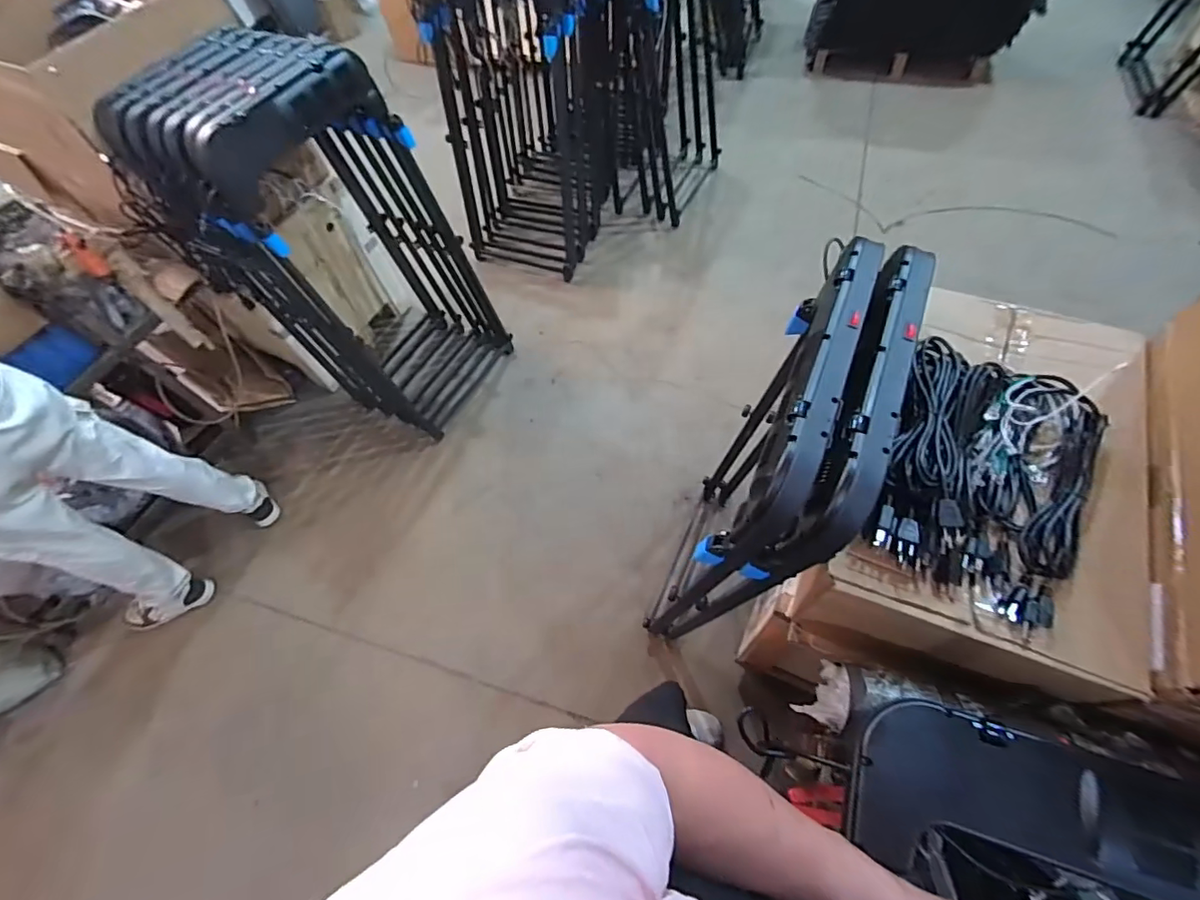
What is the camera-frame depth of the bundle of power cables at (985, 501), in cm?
68.5
